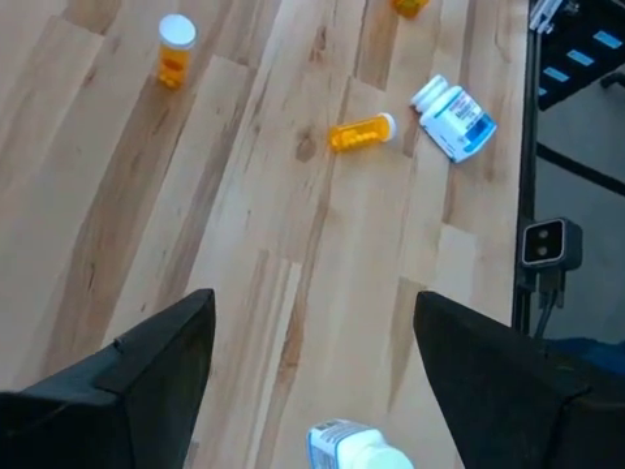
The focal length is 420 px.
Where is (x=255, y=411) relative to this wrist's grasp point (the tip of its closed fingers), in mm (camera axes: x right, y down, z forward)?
(-47, 116, 211)

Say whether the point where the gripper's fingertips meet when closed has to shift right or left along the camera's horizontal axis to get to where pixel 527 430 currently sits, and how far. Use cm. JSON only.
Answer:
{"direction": "right", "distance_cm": 3.1}

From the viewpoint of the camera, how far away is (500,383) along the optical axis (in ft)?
0.245

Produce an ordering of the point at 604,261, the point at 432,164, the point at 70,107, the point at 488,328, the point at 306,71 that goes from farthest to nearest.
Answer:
the point at 604,261, the point at 432,164, the point at 306,71, the point at 70,107, the point at 488,328

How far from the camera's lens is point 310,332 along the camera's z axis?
1.158 feet

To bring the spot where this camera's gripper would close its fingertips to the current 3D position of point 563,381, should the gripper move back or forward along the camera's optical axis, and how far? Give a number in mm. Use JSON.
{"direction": "back", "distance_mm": 45}

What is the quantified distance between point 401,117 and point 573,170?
5.563 ft

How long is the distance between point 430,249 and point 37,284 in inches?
13.33

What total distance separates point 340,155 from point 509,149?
0.220m

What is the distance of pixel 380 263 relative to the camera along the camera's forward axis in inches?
15.56

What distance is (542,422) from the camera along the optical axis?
65mm

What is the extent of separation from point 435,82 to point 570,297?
1.509m

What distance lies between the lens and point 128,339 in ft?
0.241

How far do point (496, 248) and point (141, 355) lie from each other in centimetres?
44.4

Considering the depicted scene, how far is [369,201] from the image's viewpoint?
0.408 m

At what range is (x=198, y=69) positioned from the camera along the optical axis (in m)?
0.376

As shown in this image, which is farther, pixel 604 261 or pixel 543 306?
pixel 604 261

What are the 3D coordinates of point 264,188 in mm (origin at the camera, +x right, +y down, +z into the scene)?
(-42, -41, 371)

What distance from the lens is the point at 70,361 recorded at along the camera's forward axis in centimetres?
28.3

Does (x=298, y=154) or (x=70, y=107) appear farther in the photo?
(x=298, y=154)

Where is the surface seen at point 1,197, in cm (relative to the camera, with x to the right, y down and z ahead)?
(-22.6, -2.7, 29.0)

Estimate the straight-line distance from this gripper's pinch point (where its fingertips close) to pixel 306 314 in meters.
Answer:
0.251

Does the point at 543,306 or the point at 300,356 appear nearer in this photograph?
the point at 300,356

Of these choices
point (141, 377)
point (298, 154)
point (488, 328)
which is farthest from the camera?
point (298, 154)

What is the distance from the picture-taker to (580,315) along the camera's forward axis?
161.9 cm

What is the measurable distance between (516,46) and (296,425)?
528 millimetres

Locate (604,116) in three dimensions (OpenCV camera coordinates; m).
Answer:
(1.329, -0.537, 1.998)
